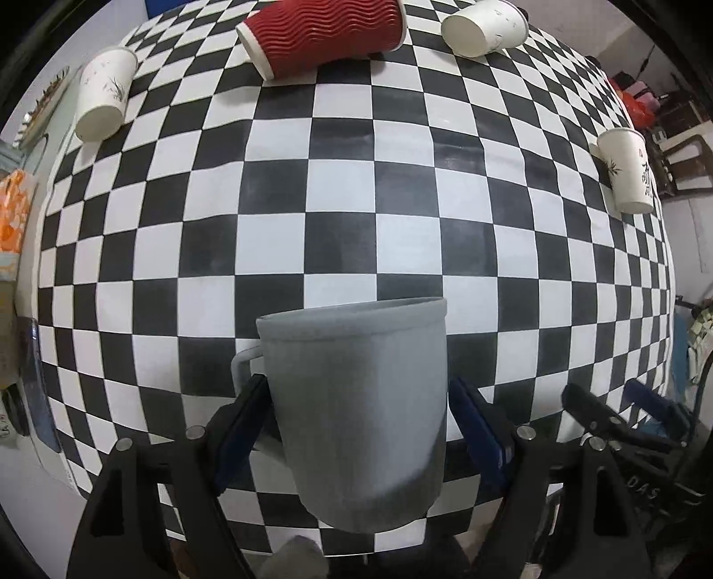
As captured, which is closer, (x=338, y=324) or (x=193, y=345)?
(x=338, y=324)

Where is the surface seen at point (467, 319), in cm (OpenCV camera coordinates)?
(7.2, 1.2, 17.2)

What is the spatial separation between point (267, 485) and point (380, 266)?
17.3 cm

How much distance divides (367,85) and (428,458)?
248mm

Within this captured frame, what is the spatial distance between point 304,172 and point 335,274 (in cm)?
7.2

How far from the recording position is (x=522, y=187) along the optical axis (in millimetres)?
180

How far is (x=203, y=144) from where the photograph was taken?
15.4cm

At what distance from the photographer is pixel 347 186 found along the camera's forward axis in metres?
0.165

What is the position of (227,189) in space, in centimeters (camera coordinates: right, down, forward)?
(-8.7, -7.5, 15.6)

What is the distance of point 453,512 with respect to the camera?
0.170 m

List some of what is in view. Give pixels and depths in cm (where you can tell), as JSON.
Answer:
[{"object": "grey mug", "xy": [361, 409], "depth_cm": 8.4}, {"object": "red ribbed paper cup", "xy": [321, 35]}, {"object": "checkered table", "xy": [356, 200], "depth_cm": 16.5}]

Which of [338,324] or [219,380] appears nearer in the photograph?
[338,324]

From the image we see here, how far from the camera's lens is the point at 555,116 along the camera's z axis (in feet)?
0.620

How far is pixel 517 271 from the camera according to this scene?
17.7 centimetres

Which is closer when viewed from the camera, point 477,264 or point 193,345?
point 193,345

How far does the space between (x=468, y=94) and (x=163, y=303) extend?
297 millimetres

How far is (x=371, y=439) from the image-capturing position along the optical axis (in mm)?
86

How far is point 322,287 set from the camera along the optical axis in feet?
0.533
